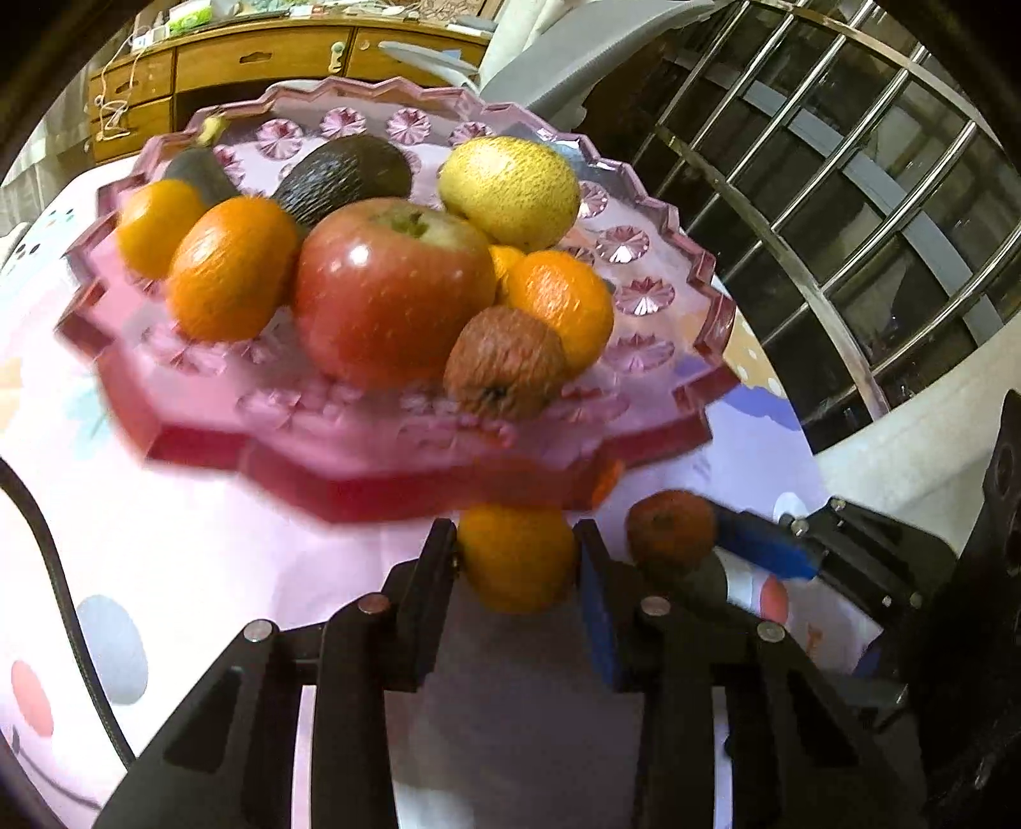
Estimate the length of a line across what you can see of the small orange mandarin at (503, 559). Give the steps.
True span ≈ 3.2 cm
Endpoints: (462, 557), (575, 563)
Apparent span = sqrt((575 - 462)^2 + (563 - 557)^2) = 113 px
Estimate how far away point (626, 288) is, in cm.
17.7
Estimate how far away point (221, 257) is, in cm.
7.2
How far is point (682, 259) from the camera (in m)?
0.168
